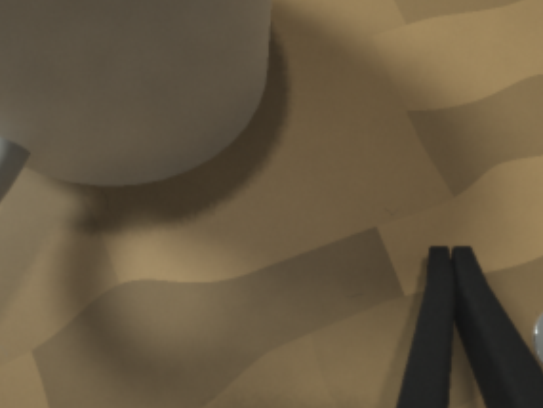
Measure how far the spot at pixel <481, 75> and the mug at pixel <29, 31> are from each other. Report lengths in inches.
=> 5.6 inches
What's the camera depth reading for the mug at pixel <29, 31>? Report lengths in inches.
=> 3.2 inches
Compute the depth difference, the spot at pixel <515, 71> minus the spot at pixel <92, 355>. Report lengths in inches.
=> 1.2 inches
What's nearer the camera in this picture, the spot at pixel <288, 159> or the spot at pixel <18, 157>?
=> the spot at pixel <18, 157>
distance from the spot at pixel <515, 254> to the spot at pixel <515, 71>? Report lengths in inches.
=> 2.9 inches
The spot at pixel <515, 254> is how far from the camera? Report lengths in inches.
=> 5.8 inches
